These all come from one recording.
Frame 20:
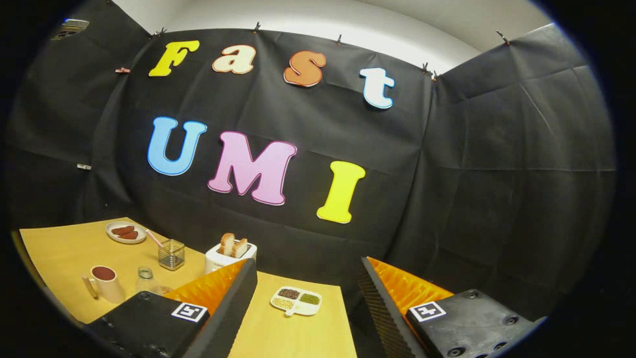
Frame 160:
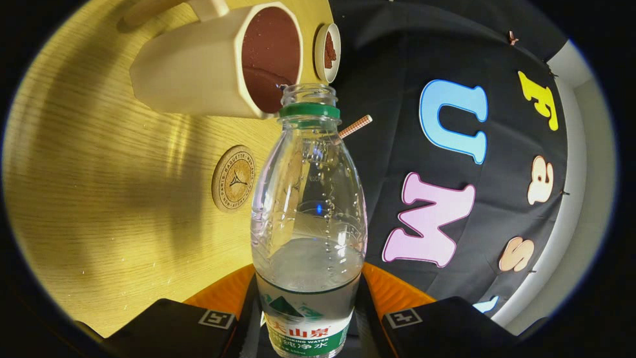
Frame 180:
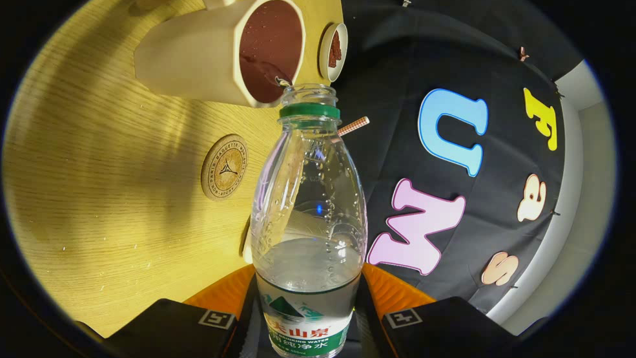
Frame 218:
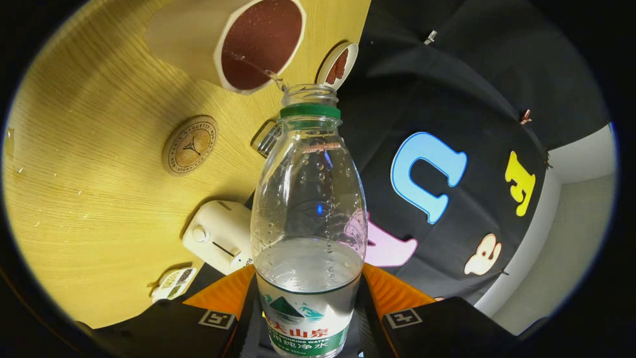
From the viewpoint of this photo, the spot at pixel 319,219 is 3.7 in away.
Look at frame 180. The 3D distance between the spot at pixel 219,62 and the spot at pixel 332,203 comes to 3.6 in.
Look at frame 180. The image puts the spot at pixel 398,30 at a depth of 25.3 in.
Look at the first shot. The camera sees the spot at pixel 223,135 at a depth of 34.6 in.
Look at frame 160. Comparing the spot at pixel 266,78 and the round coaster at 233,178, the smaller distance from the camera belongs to the spot at pixel 266,78.
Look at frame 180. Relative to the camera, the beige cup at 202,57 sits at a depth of 2.9 in.
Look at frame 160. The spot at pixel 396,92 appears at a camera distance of 26.2 in.
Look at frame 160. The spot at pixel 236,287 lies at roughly 3.9 in from the camera.
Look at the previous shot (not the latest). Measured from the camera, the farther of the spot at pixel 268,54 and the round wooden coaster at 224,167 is the round wooden coaster at 224,167.
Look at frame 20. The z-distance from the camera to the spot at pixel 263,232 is 34.9 in.
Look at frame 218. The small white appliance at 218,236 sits 13.3 in from the camera.
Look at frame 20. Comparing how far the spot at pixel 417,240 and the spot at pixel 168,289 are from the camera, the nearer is the spot at pixel 168,289.
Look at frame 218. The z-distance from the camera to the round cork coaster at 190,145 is 10.1 in.
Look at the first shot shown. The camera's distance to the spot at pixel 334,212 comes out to 36.4 in.
